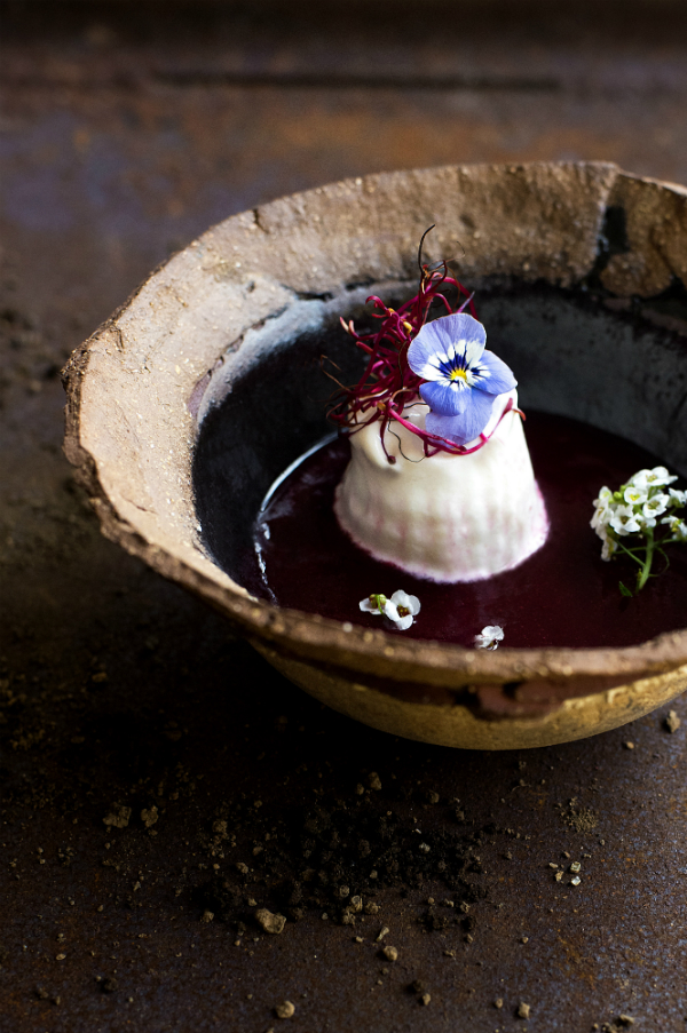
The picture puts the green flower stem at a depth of 36.9 centimetres.
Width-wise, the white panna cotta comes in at 5.4 centimetres.
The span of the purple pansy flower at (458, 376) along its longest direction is 3.1 centimetres.
